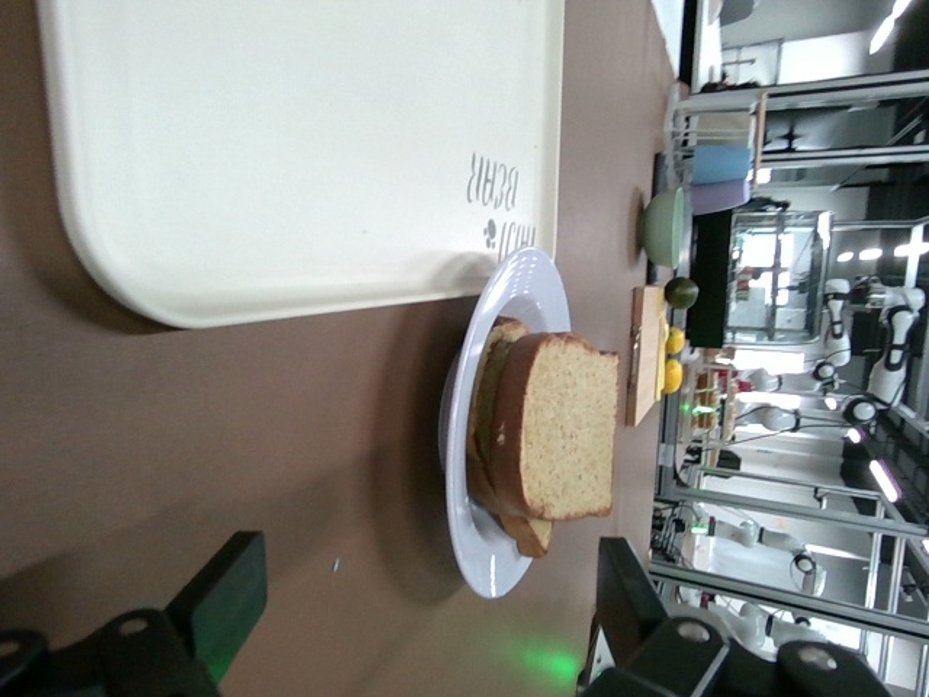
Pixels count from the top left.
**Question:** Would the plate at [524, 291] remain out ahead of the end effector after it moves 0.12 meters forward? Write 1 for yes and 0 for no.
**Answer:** 1

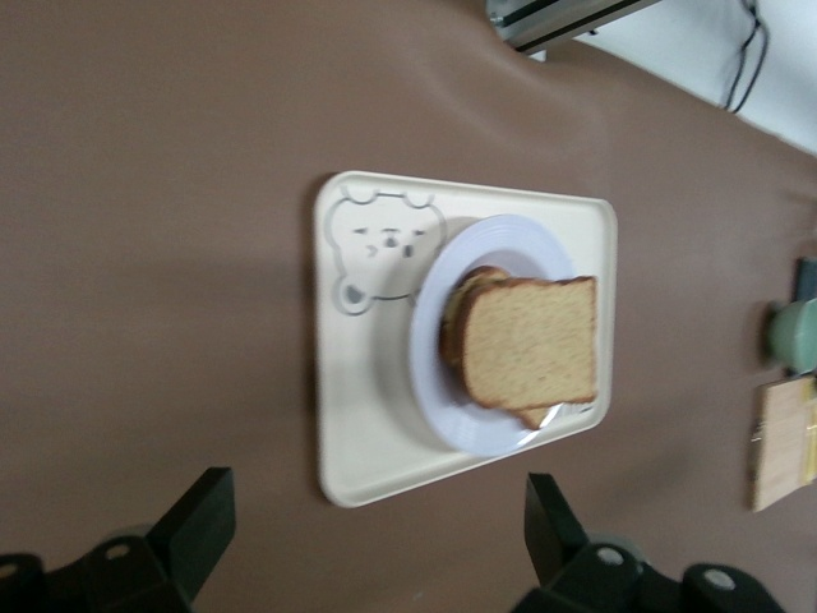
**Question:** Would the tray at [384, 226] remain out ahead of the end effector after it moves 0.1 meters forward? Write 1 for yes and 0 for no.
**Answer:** 1

